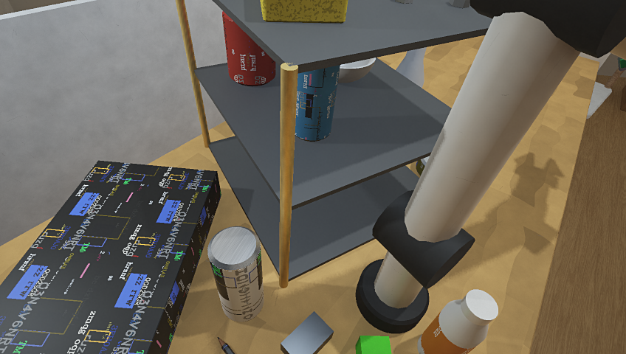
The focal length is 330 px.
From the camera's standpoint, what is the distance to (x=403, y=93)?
0.525 m

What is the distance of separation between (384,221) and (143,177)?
36.8 cm

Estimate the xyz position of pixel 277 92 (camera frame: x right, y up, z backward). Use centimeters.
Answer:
(-5.3, 12.9, -49.8)

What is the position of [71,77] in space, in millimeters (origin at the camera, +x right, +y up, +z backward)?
(-470, 193, -638)

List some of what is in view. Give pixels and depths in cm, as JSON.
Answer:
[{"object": "can", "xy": [238, 272], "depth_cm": 32.3}, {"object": "bottle", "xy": [459, 325], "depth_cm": 32.3}, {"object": "block", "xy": [308, 336], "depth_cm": 38.3}]

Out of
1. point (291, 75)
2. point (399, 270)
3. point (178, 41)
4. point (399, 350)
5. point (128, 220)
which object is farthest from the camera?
point (178, 41)

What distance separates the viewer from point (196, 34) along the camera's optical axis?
2.671ft

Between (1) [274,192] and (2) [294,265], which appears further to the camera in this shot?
(2) [294,265]

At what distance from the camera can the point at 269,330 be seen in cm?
40.6

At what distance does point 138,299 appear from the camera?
1.191 ft

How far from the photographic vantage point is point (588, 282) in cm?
136.8

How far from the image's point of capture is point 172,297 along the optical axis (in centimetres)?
37.7

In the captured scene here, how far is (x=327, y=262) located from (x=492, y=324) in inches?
9.13

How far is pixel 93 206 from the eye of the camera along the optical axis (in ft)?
1.468

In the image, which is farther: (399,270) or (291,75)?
(399,270)

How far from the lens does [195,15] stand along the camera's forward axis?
78.8cm

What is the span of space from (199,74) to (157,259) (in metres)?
0.290

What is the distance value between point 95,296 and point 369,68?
1.530 ft
